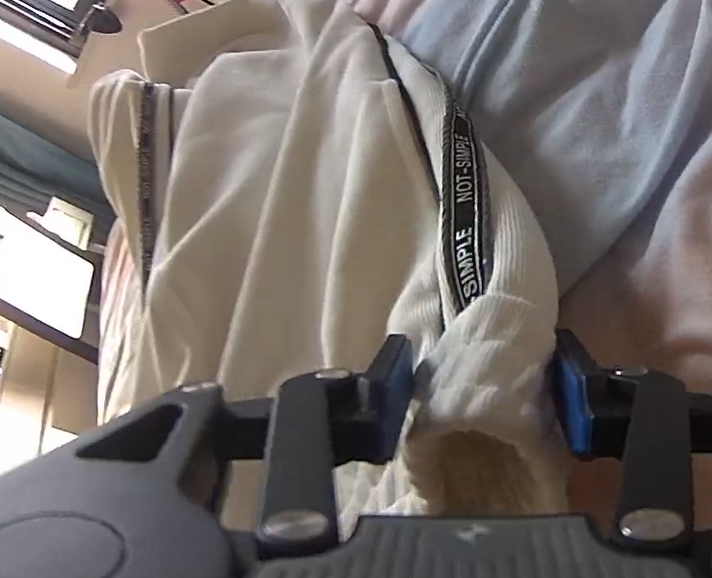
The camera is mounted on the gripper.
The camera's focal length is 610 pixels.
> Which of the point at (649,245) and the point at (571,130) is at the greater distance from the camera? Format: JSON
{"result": "point at (571,130)"}
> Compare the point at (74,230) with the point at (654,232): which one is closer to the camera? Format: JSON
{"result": "point at (654,232)"}
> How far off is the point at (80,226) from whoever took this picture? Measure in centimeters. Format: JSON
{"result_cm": 185.0}
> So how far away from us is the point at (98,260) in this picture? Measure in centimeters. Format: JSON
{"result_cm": 169.5}
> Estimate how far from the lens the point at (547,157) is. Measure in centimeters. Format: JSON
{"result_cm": 22.1}
